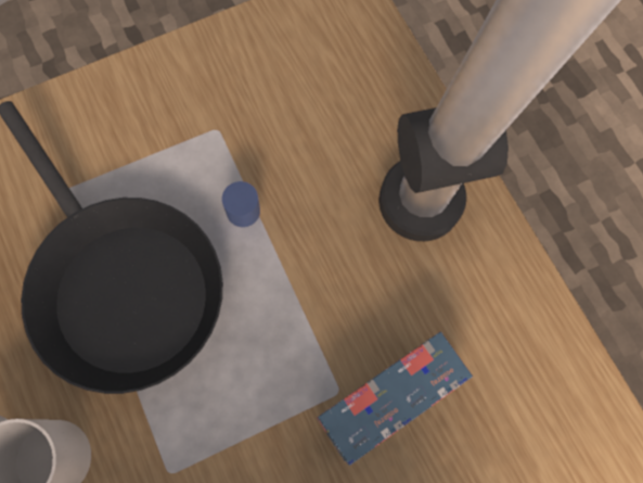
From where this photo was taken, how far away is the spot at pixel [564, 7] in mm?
366

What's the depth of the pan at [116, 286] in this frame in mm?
795

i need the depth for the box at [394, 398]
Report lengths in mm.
685

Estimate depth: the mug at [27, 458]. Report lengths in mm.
735

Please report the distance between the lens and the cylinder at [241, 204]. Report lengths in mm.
783

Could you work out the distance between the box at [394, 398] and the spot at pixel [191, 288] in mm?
291

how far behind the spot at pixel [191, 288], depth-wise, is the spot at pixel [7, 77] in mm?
834

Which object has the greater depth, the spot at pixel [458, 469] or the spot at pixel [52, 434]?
spot at pixel [458, 469]

